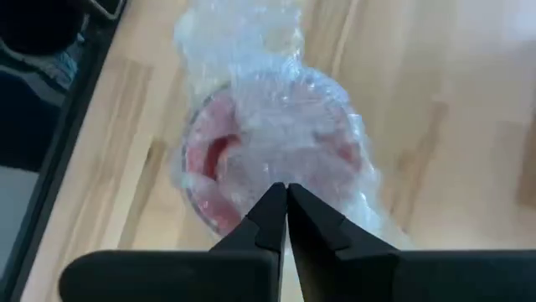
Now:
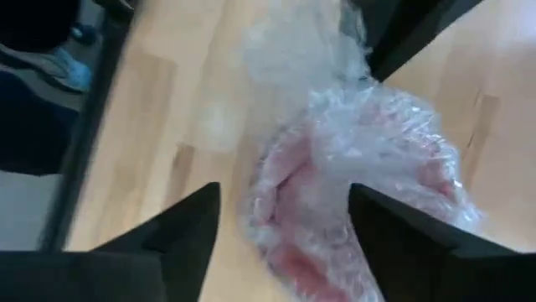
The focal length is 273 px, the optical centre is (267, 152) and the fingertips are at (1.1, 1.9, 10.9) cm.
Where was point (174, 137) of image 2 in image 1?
[147, 134]
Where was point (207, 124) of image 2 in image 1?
[178, 122]
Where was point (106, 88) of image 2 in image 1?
[90, 88]
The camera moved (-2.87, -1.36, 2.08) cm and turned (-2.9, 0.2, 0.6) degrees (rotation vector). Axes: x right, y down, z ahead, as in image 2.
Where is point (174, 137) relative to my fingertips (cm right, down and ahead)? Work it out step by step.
Same point in image 1: (147, 134)
Lens distortion: small
Without the rotation = (147, 134) rotated by (2.9, -0.2, -0.6) degrees = (145, 121)
Shift in x = 145 - 174 = -29 px
Pixels from centre = 145 - 267 = -122 px
Depth = (focal length * move right - pixels from centre * move ahead) / shift = (273 * (-2.87) - (-122) * 2.08) / (-29) = (-783.51 - (-253.76)) / (-29) = -529.75 / (-29) = 18.3 cm
Right of the camera = (x - centre x) * depth / focal length = (174 - 267) * 18.3 / 273 = -6.2 cm
Down from the camera = (y - centre y) * depth / focal length = (137 - 152) * 18.3 / 273 = -1.0 cm
Offset = (right, down, depth) - fingertips = (-6.2, -1.0, 18.3) - (1.1, 1.9, 10.9) = (-7.3, -2.9, 7.4) cm
Between the fingers? no
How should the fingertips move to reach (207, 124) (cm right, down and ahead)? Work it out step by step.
Same point in image 1: (178, 122)
Lens distortion: small
Without the rotation = (178, 122) rotated by (2.9, -0.2, -0.6) degrees = (176, 109)
Shift in x = 176 - 207 = -31 px
Pixels from centre = 176 - 267 = -91 px
Depth = (focal length * move right - pixels from centre * move ahead) / shift = (273 * (-2.87) - (-91) * 2.08) / (-31) = (-783.51 - (-189.28)) / (-31) = -594.23 / (-31) = 19.2 cm
Right of the camera = (x - centre x) * depth / focal length = (207 - 267) * 19.2 / 273 = -4.2 cm
Down from the camera = (y - centre y) * depth / focal length = (124 - 152) * 19.2 / 273 = -2.0 cm
Offset = (right, down, depth) - fingertips = (-4.2, -2.0, 19.2) - (1.1, 1.9, 10.9) = (-5.3, -3.9, 8.3) cm
Between the fingers? no
